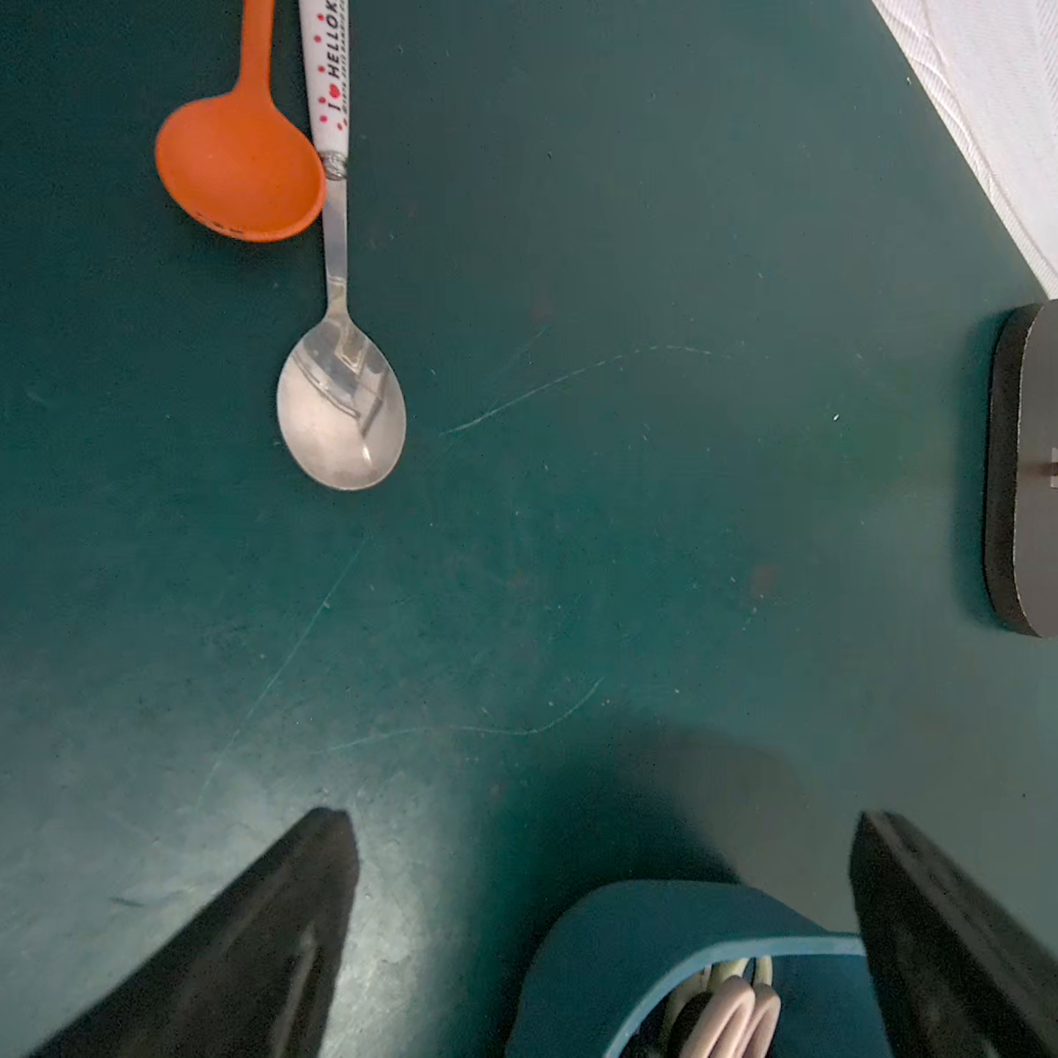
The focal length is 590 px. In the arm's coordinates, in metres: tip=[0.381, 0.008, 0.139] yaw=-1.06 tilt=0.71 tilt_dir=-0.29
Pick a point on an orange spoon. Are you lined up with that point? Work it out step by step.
Orange spoon: at (242, 165)
Going straight down, the gripper lands at: (412, 673)
Gap right in the picture ≈ -0.049 m
Gap up in the picture ≈ 0.143 m
Picture right, in the arm's axes = (cos(yaw), sin(yaw)) = (cos(-1.06), sin(-1.06)) = (0.489, -0.872)
Picture up, in the arm's axes = (-sin(yaw), cos(yaw)) = (0.872, 0.489)
Move = gap right · picture right + gap up · picture up = -0.049 · (0.489, -0.872) + 0.143 · (0.872, 0.489) = (0.101, 0.113) m
New position = tip + move = (0.381, 0.008) + (0.101, 0.113) = (0.482, 0.121) m
Length of the move = √(0.101² + 0.113²) = 0.152 m
Lined up (within 0.02 m)? 0.152 ≥ 0.02, so no
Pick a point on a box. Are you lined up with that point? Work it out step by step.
Box: at (648, 927)
Going straight down, the gripper lands at: (412, 673)
Gap right in the picture ≈ 0.068 m
Gap up in the picture ≈ -0.083 m
Picture right, in the arm's axes = (cos(yaw), sin(yaw)) = (cos(-1.06), sin(-1.06)) = (0.489, -0.872)
Picture up, in the arm's axes = (-sin(yaw), cos(yaw)) = (0.872, 0.489)
Move = gap right · picture right + gap up · picture up = 0.068 · (0.489, -0.872) + (-0.083) · (0.872, 0.489) = (-0.039, -0.100) m
New position = tip + move = (0.381, 0.008) + (-0.039, -0.100) = (0.342, -0.092) m
Length of the move = √((-0.039)² + (-0.100)²) = 0.107 m
Lined up (within 0.02 m)? 0.107 ≥ 0.02, so no
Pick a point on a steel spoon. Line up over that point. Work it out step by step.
Steel spoon: at (340, 413)
Going straight down, the gripper lands at: (412, 673)
Gap right in the picture ≈ -0.025 m
Gap up in the picture ≈ 0.078 m
Picture right, in the arm's axes = (cos(yaw), sin(yaw)) = (cos(-1.06), sin(-1.06)) = (0.489, -0.872)
Picture up, in the arm's axes = (-sin(yaw), cos(yaw)) = (0.872, 0.489)
Move = gap right · picture right + gap up · picture up = -0.025 · (0.489, -0.872) + 0.078 · (0.872, 0.489) = (0.056, 0.060) m
New position = tip + move = (0.381, 0.008) + (0.056, 0.060) = (0.437, 0.068) m
Length of the move = √(0.056² + 0.060²) = 0.082 m
Lined up before the move (within 0.02 m)? 0.082 ≥ 0.02, so no
